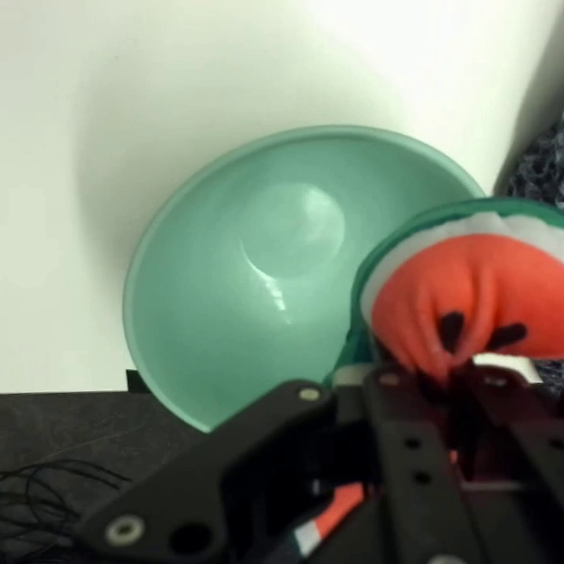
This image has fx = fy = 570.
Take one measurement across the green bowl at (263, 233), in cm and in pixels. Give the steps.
Physical size: about 15.0 cm
Edge pixels: (155, 395), (384, 130)
Size in the image = sqrt((384 - 155)^2 + (395 - 130)^2) = 350 px
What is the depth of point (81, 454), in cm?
144.4
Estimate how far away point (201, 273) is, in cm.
29.4
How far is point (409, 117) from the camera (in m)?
0.30
